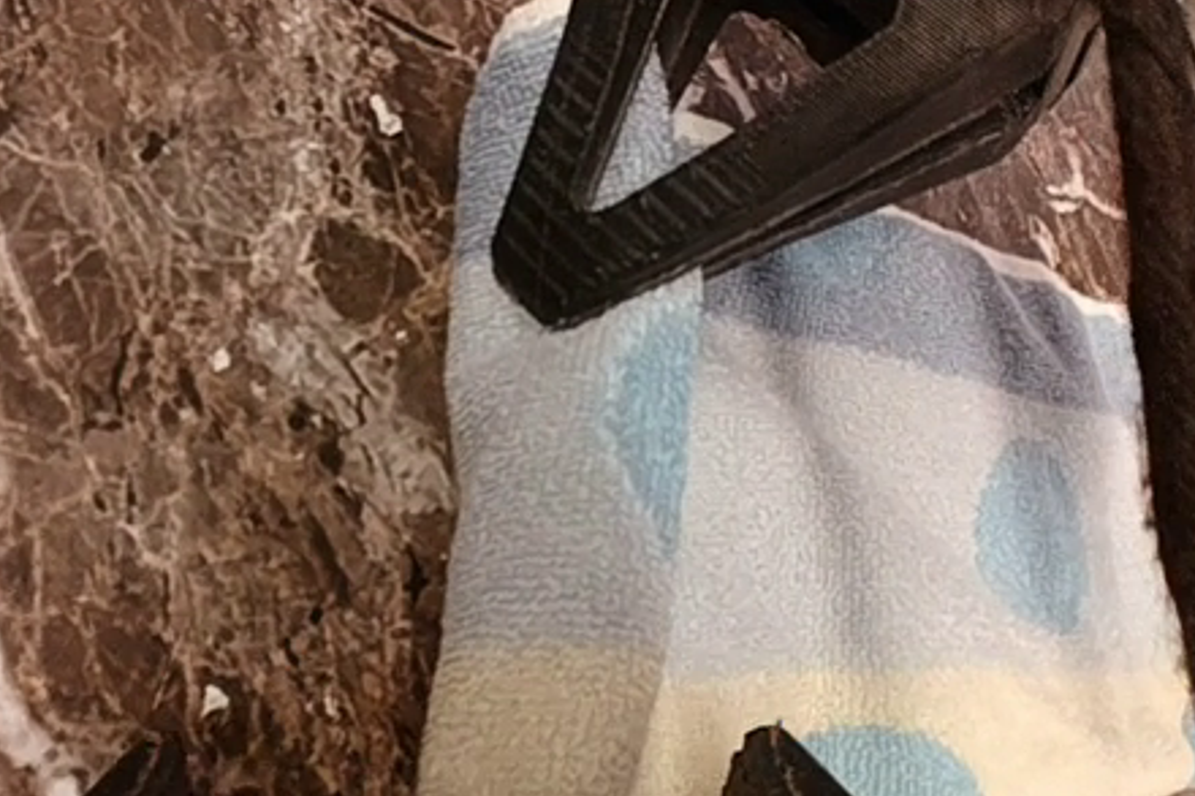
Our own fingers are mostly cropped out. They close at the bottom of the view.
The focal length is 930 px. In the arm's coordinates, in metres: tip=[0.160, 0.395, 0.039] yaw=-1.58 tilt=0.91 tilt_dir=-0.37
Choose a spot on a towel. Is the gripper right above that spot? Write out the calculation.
Towel: at (821, 490)
Going straight down, the gripper lands at: (424, 770)
Gap right in the image ≈ 0.067 m
Gap up in the image ≈ 0.039 m
Image right, in the arm's axes = (cos(yaw), sin(yaw)) = (cos(-1.58), sin(-1.58)) = (-0.009, -1.000)
Image up, in the arm's axes = (-sin(yaw), cos(yaw)) = (1.000, -0.009)
Move = gap right × image right + gap up × image up = 0.067 × (-0.009, -1.000) + 0.039 × (1.000, -0.009) = (0.038, -0.067) m
Target = tip + move = (0.160, 0.395) + (0.038, -0.067) = (0.198, 0.328) m
Length of the move = √(0.038² + (-0.067)²) = 0.077 m
Lined up (within 0.02 m)? 0.077 ≥ 0.02, so no
